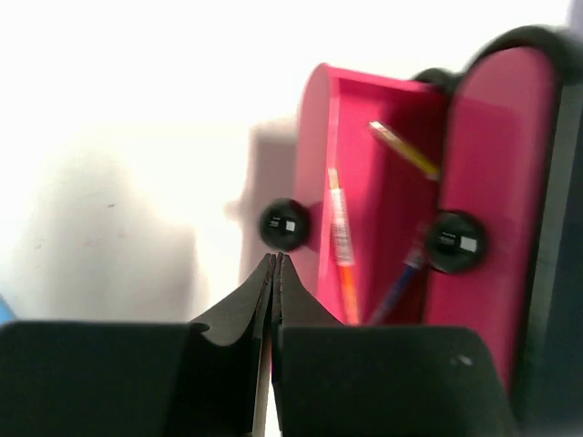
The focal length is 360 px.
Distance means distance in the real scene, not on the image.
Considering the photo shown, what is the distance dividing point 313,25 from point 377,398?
0.313 m

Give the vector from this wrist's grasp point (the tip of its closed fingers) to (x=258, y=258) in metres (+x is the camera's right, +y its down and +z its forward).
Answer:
(-0.021, 0.011, 0.141)

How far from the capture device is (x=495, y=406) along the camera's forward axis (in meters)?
0.029

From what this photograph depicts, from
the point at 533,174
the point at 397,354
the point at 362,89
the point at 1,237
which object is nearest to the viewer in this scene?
the point at 397,354

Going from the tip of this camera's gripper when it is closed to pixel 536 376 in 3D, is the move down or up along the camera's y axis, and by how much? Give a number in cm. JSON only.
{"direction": "down", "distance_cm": 4.4}

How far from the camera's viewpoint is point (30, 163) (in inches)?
9.28

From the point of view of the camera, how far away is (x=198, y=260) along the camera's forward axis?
0.905ft

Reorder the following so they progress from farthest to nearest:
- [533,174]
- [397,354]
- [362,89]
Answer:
[362,89] → [533,174] → [397,354]

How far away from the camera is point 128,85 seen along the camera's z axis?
0.250 metres

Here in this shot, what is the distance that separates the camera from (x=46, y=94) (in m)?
0.235

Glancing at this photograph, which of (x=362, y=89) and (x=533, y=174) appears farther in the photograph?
(x=362, y=89)

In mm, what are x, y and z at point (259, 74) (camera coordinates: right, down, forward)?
(-26, -117, 278)

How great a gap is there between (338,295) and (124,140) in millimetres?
184

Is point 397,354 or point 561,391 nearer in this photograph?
point 397,354

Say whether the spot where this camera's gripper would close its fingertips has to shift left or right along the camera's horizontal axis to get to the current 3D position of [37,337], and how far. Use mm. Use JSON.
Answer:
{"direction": "left", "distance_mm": 17}

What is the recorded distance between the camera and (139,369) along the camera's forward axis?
0.031 meters

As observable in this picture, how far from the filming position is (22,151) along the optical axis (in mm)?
234

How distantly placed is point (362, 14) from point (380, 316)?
0.248 metres

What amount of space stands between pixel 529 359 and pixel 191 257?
21.9 centimetres

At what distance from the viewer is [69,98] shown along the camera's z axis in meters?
0.240

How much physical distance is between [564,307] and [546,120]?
0.074m

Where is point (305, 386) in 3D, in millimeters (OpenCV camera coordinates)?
(1, 14, 30)

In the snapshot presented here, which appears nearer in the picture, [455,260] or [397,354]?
[397,354]

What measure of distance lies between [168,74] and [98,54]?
0.151 feet

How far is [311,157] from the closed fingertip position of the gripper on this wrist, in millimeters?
77

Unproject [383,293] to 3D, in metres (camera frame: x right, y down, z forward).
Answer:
(0.062, 0.047, 0.239)

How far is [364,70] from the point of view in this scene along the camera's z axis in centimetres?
30.5
